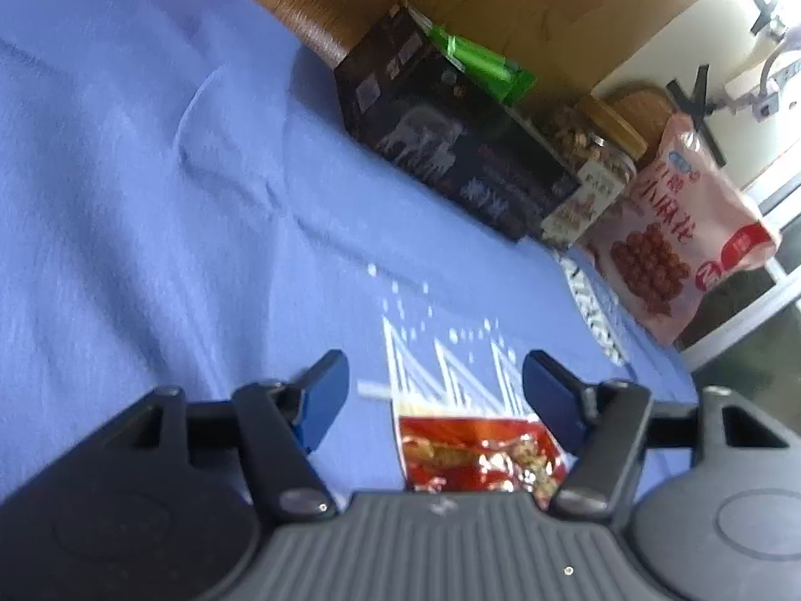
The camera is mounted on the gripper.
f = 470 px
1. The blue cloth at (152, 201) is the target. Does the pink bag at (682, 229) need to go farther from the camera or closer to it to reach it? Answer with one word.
Closer.
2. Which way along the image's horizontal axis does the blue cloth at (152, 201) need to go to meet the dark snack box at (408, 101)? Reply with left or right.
Right.
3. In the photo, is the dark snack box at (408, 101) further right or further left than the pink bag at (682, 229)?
Left.
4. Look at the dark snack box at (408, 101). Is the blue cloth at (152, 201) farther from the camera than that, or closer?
Closer.
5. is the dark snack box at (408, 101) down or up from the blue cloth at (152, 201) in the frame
Up.
